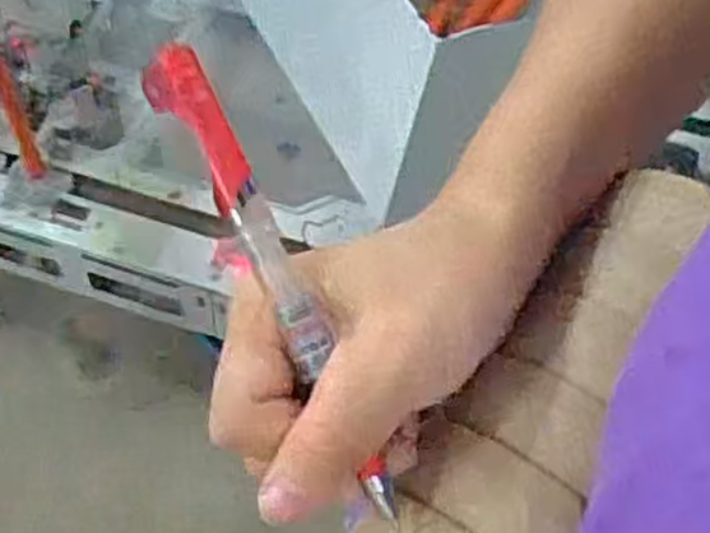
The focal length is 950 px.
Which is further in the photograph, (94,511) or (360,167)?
(94,511)

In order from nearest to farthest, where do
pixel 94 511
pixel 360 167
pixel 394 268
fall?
pixel 394 268, pixel 360 167, pixel 94 511

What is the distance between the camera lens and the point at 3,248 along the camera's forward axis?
46.39 inches

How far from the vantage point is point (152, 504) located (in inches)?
50.15

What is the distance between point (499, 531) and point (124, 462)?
1103 millimetres

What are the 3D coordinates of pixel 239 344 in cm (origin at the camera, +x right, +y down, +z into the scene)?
(-3.3, 2.2, 27.0)

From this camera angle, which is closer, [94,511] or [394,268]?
[394,268]

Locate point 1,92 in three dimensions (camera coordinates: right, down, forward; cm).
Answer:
(-41.1, -20.2, 107.4)

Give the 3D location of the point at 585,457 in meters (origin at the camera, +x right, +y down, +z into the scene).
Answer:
(0.067, 0.056, 0.286)

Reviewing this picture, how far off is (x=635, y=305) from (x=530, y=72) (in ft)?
0.288

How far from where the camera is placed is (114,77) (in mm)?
1213

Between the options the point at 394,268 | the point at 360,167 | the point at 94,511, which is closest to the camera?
the point at 394,268

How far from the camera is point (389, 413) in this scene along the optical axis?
0.263m

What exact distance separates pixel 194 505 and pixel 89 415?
210 mm

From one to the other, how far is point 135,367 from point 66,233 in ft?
1.016

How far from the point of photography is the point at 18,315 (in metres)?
1.404

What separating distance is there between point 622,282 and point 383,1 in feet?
2.350

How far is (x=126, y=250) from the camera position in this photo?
1095mm

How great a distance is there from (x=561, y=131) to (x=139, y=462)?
1.093m

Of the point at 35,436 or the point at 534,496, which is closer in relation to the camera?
the point at 534,496

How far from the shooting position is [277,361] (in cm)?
27.0

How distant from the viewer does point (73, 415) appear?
4.396 ft

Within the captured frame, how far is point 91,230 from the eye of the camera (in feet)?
3.637
